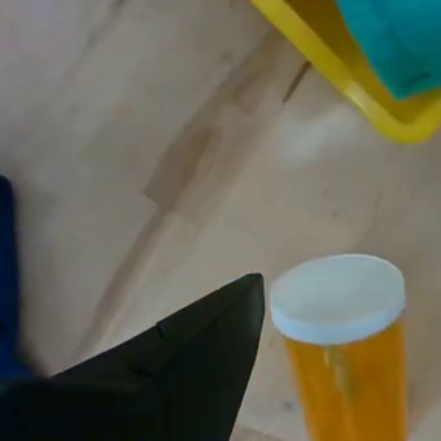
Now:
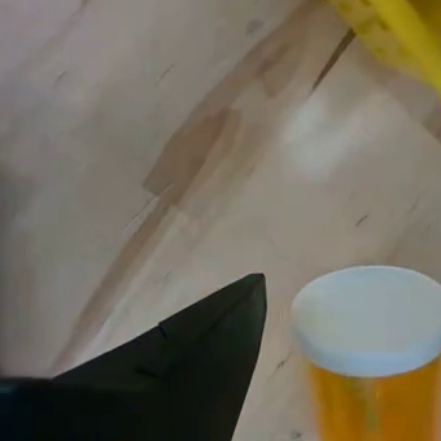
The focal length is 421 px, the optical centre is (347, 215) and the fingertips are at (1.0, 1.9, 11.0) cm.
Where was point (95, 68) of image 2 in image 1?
[99, 100]
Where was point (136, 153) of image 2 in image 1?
[136, 170]
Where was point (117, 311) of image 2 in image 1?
[127, 303]
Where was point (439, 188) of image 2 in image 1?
[400, 184]
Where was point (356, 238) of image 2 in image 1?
[330, 230]
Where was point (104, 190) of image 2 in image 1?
[112, 200]
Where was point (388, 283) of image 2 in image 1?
[357, 267]
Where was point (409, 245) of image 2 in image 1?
[378, 235]
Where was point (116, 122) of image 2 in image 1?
[118, 146]
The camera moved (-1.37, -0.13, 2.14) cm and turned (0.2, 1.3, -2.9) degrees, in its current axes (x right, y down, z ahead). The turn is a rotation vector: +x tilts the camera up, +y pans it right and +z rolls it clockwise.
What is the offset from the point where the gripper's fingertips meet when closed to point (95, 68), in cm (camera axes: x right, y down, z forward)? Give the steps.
In image 1: (99, 100)
Lens distortion: small
With the camera's turn undone = (99, 100) rotated by (-0.2, -1.3, 2.9) degrees = (92, 87)
Disparity in y = 87 − 68 = 19 px
Pixels from centre = 87 − 215 = -128 px
Depth = (focal length × move down − pixels from centre × move ahead) / disparity = (421 × (-0.13) − (-128) × 2.14) / 19 = (-54.73 − (-273.92)) / 19 = 219.19 / 19 = 11.5 cm
Right of the camera = (x − centre x) × depth / focal length = (95 − 347) × 11.5 / 421 = -6.9 cm
Down from the camera = (y − centre y) × depth / focal length = (68 − 215) × 11.5 / 421 = -4.0 cm
From the fingertips = (right, down, depth) − fingertips = (-6.9, -4.0, 11.5) − (1.0, 1.9, 11.0) = (-7.9, -5.9, 0.5) cm
Would closing now pinch that exact spot? no
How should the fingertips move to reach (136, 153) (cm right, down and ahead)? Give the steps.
In image 1: (136, 170)
Lens distortion: small
With the camera's turn undone = (136, 170) rotated by (-0.2, -1.3, 2.9) degrees = (127, 160)
Disparity in x = 127 − 136 = -9 px, too small to triangulate
Depth by eye ≈ 11.4 cm
Right of the camera = (x − centre x) × depth / focal length = (136 − 347) × 11.4 / 421 = -5.7 cm
Down from the camera = (y − centre y) × depth / focal length = (153 − 215) × 11.4 / 421 = -1.7 cm
From the fingertips = (right, down, depth) − fingertips = (-5.7, -1.7, 11.4) − (1.0, 1.9, 11.0) = (-6.7, -3.6, 0.4) cm
Would closing now pinch that exact spot? no
